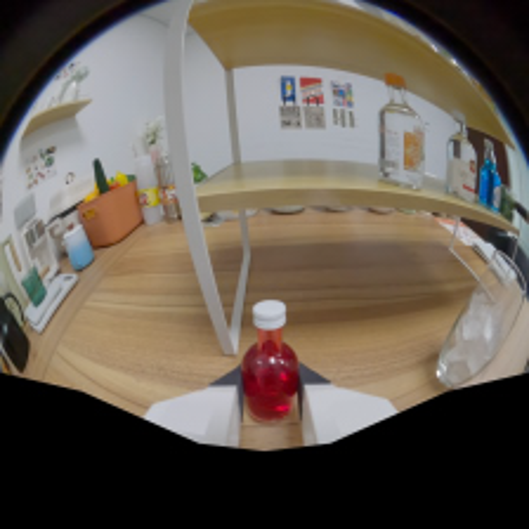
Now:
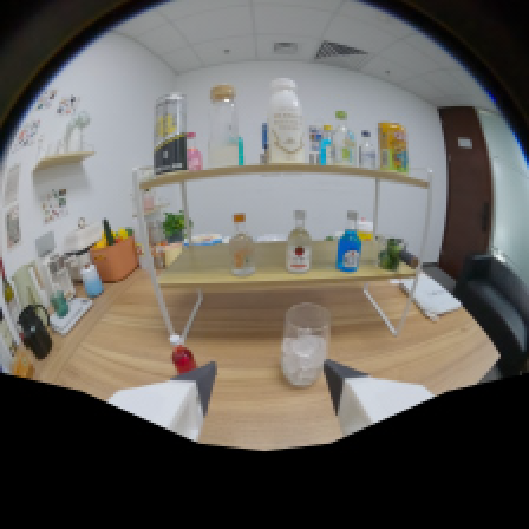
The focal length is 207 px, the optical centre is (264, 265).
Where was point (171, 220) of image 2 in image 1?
hidden
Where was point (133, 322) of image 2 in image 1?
[134, 303]
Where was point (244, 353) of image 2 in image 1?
[365, 348]
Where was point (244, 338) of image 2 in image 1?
[353, 321]
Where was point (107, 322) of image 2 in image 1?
[94, 306]
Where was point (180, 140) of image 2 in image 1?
out of view
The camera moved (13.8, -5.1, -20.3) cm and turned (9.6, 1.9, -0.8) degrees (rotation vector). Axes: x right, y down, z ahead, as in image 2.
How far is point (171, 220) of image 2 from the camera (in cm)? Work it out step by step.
Same point in image 1: hidden, so can't triangulate
Depth by eye: about 138.7 cm
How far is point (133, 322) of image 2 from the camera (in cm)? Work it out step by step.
Same point in image 1: (134, 303)
Lens distortion: too large to triangulate
Depth by eye: about 45.2 cm
